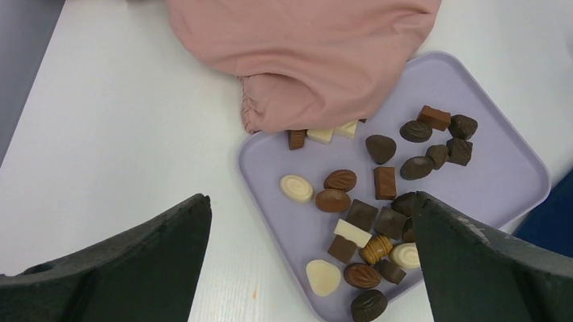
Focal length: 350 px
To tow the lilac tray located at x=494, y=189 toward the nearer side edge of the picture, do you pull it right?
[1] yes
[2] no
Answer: 1
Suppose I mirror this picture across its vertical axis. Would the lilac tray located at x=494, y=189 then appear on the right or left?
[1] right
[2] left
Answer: 2
